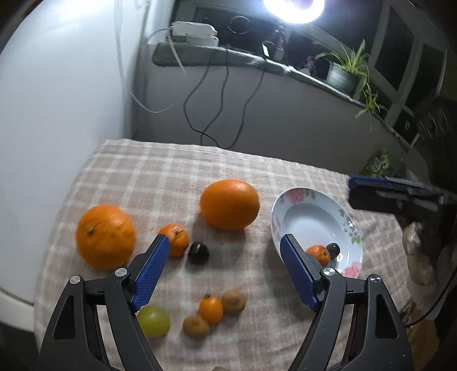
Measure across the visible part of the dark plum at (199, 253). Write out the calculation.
Actual span ≈ 2.5 cm
Edges: (188, 250), (209, 257)
Span in pixels = √((209 − 188)² + (257 − 250)²) = 22 px
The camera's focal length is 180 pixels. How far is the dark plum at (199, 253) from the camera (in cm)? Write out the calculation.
Depth = focal length × actual span / span in pixels = 180 × 2.5 / 22 = 20.5 cm
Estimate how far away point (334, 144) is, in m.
0.67
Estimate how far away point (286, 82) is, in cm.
47.5
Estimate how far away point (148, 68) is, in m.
0.41
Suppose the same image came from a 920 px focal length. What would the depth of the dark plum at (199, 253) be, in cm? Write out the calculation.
Depth = focal length × actual span / span in pixels = 920 × 2.5 / 22 = 104.5 cm
